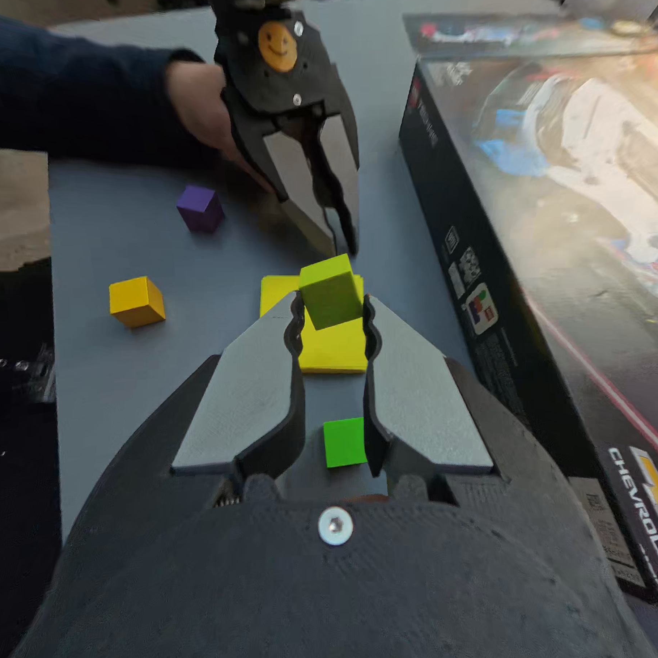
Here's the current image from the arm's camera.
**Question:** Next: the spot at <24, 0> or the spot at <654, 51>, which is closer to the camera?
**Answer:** The spot at <654, 51>.

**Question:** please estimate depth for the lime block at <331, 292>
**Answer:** 13.4 cm.

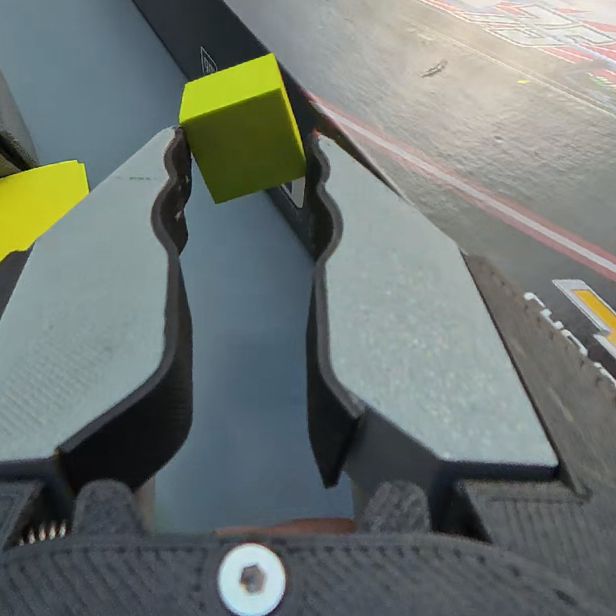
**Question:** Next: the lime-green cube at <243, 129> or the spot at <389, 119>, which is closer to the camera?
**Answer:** The lime-green cube at <243, 129>.

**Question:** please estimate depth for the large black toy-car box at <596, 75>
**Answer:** 18.7 cm.

